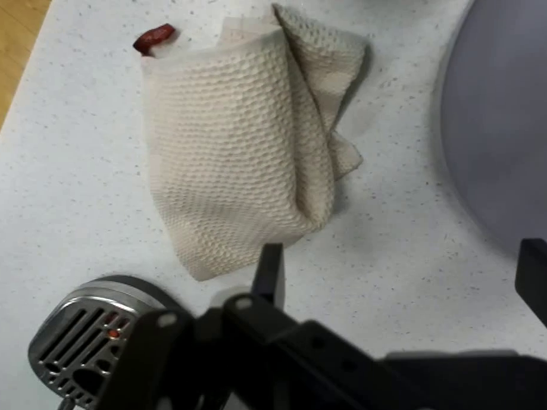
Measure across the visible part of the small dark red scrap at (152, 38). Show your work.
Actual size ≈ 2.8 cm
Endpoints: (139, 51), (169, 24)
Size in pixels = √((169 − 139)² + (51 − 24)²) = 40 px
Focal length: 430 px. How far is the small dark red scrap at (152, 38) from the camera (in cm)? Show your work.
Distance = focal length × actual size / size in pixels = 430 × 2.8 / 40 = 30.1 cm
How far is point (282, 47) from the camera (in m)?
0.24
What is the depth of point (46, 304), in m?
0.47
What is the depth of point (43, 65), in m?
0.33
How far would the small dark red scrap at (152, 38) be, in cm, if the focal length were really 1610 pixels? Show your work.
Distance = focal length × actual size / size in pixels = 1610 × 2.8 / 40 = 112.7 cm
